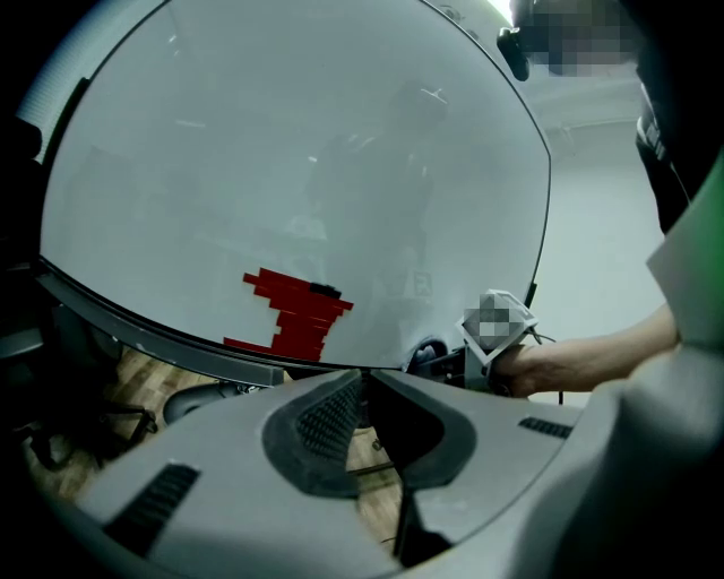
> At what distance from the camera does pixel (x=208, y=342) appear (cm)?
About 13cm from the camera.
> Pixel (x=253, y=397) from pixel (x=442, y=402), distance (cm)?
I'd say 8cm.
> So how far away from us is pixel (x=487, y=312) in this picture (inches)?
The camera is 7in from pixel (x=487, y=312).
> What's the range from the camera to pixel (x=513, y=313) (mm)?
158mm.
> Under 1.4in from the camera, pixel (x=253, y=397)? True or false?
false
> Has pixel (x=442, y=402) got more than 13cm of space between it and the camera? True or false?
false
